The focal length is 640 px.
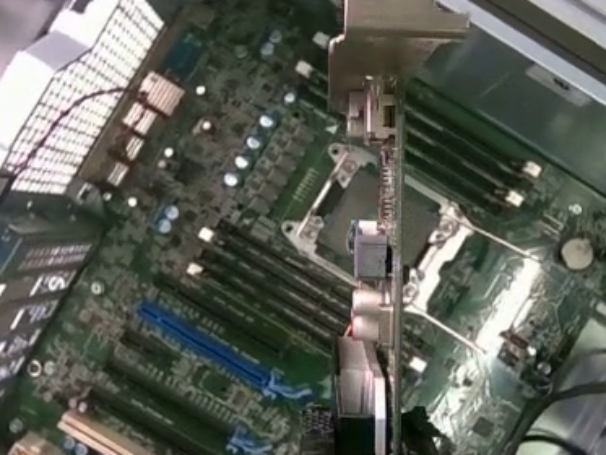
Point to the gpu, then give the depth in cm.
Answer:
[377, 260], 15.3 cm

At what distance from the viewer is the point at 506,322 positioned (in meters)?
0.341

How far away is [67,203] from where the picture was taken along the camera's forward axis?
0.375m

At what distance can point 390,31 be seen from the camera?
0.398 feet

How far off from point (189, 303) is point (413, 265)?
138 mm

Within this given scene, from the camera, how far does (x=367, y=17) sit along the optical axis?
0.396 ft

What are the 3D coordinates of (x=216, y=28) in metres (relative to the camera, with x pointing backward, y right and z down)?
(-0.397, -0.052, -0.122)

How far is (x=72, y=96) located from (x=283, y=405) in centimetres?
21.9

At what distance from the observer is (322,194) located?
1.282 feet

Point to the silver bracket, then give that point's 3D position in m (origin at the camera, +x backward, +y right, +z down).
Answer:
[400, 10], at (-0.121, 0.019, -0.041)

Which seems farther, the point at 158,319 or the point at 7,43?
the point at 7,43

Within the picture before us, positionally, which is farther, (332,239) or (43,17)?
(43,17)

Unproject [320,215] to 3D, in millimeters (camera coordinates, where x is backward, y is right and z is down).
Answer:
(-393, 11, -7)

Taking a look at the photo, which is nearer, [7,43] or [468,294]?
[468,294]

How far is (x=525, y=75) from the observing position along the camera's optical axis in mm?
272

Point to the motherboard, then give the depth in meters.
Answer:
[207,215], 0.397 meters

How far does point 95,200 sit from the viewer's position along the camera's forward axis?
1.288 ft

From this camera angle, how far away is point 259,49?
39.6 centimetres

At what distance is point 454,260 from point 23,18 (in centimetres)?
31.3

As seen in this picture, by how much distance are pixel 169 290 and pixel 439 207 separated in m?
0.171
